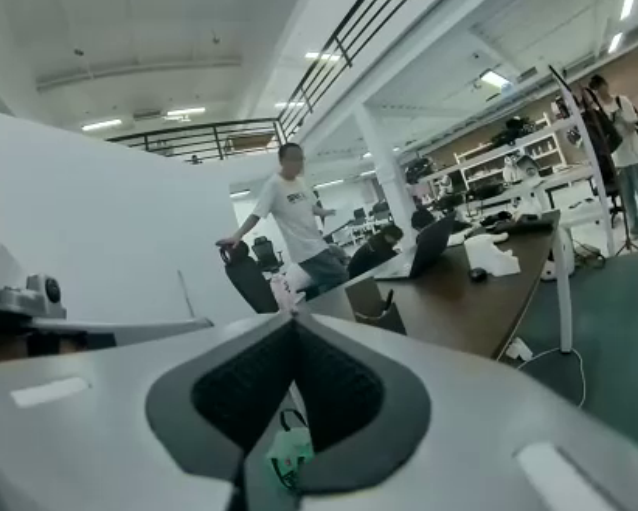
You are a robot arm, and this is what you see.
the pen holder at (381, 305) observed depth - 0.6 m
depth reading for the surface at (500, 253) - 0.6 m
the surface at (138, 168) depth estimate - 2.1 m
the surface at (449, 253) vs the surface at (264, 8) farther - the surface at (264, 8)
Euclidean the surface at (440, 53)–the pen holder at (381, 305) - 3.0 m
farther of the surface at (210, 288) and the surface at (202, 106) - the surface at (202, 106)
